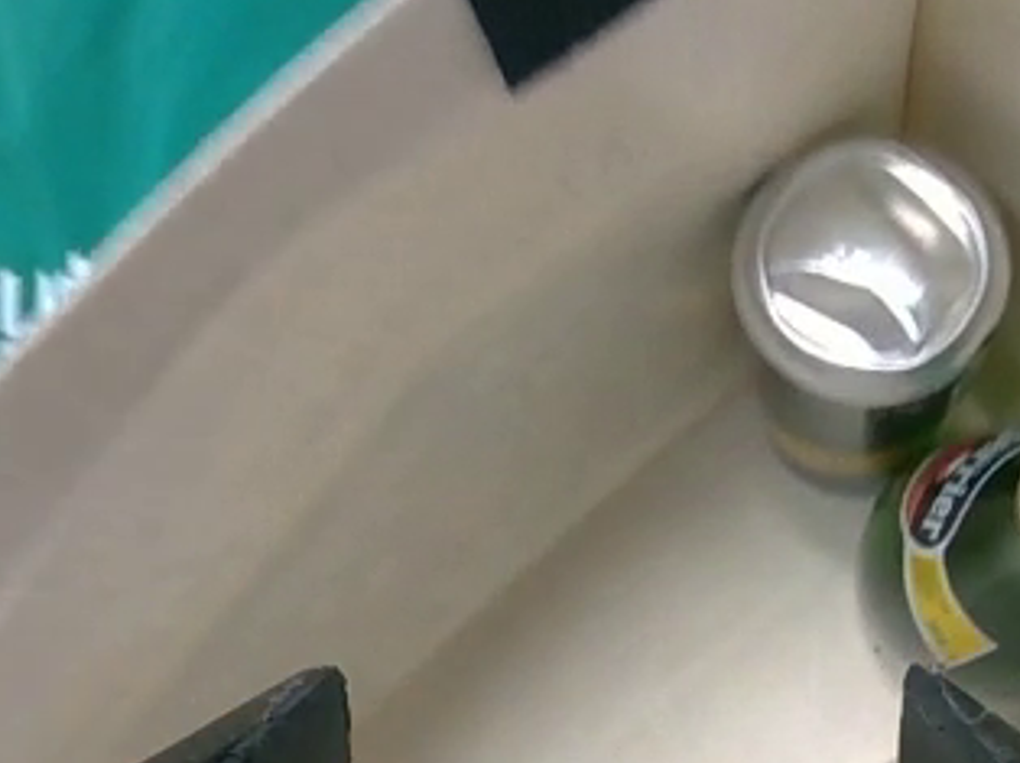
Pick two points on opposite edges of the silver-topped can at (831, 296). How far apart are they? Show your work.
True size ≈ 5.2 cm
Endpoints: (739, 247), (965, 369)
Size in the image = sqrt((965 - 739)^2 + (369 - 247)^2) = 257 px
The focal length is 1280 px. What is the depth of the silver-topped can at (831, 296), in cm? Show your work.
Distance from the camera = focal length * true size / size in the image = 1280 * 5.2 / 257 = 25.9 cm
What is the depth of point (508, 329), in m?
0.260
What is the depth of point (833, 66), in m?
0.244
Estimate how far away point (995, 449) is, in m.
0.267
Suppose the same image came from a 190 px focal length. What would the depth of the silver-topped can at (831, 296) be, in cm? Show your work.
Distance from the camera = focal length * true size / size in the image = 190 * 5.2 / 257 = 3.8 cm
